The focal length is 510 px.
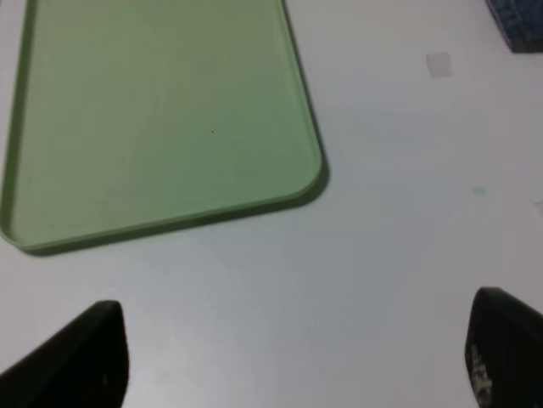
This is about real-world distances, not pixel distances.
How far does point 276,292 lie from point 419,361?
0.302ft

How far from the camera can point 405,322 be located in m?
0.307

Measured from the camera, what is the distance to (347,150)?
36.8cm

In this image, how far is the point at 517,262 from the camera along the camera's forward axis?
320 mm

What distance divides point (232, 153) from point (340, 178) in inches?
3.13

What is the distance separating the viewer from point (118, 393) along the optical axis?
0.342 feet

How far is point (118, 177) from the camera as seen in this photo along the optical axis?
14.50 inches

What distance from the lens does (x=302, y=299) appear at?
0.319m

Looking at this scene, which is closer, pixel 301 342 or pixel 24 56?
pixel 301 342

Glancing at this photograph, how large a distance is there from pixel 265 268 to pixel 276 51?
18.1 centimetres

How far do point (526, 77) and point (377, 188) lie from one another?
0.478 feet

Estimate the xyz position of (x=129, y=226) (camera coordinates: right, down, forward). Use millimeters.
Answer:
(-95, 18, 348)

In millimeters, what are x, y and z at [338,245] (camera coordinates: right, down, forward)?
(44, 29, 334)

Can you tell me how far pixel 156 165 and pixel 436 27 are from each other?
24.5 cm

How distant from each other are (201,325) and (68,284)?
0.308 feet

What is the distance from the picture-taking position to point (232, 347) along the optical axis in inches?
12.15

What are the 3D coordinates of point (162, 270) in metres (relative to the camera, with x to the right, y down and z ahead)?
(-0.070, 0.046, 0.336)

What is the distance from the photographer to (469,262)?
322 millimetres

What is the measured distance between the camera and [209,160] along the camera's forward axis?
1.211ft
